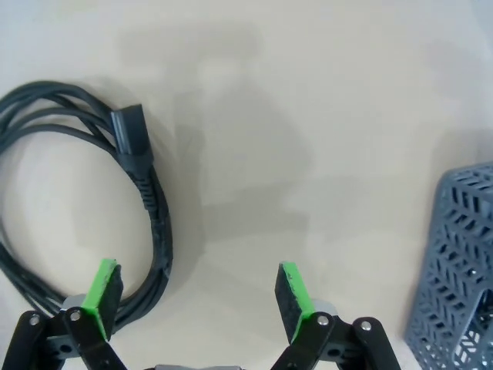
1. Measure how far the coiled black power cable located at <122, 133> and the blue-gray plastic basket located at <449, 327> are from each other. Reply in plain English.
approx 27.4 cm
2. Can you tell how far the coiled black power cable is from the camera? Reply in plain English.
It's 12.4 cm away.
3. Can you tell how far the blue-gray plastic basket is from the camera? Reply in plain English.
That's 17.1 cm.
